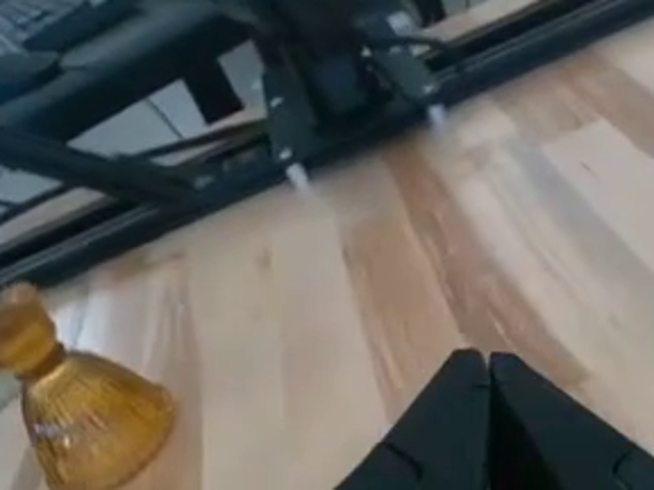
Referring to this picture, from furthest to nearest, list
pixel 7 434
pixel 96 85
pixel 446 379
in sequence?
pixel 96 85
pixel 7 434
pixel 446 379

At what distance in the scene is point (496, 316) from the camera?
0.329 metres

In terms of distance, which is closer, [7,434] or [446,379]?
[446,379]

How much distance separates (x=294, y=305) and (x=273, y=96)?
0.674 feet

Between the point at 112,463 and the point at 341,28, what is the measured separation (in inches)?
12.21

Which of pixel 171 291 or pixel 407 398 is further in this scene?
pixel 171 291

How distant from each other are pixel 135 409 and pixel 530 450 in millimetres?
314

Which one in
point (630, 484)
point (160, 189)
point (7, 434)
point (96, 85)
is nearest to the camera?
point (630, 484)

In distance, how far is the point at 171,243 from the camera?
1.749 feet

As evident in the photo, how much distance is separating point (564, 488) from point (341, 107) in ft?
1.557

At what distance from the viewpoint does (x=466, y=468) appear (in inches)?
2.65

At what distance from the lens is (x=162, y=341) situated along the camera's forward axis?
1.428 feet

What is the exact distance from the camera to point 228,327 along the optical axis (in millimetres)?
417

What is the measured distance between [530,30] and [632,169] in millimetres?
199

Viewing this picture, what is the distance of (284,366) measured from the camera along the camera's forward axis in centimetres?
36.7

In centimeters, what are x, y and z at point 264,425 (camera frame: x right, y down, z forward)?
(-2.7, 8.2, 34.0)

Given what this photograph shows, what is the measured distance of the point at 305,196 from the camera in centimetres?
50.3

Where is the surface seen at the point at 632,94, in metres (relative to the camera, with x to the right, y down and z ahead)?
(0.186, -0.092, 0.430)

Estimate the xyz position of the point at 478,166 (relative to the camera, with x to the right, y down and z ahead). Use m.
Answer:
(0.092, -0.047, 0.439)

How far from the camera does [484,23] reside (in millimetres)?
567

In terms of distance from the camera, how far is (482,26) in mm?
563

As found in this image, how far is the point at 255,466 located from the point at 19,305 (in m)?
0.124

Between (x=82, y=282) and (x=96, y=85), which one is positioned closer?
(x=82, y=282)
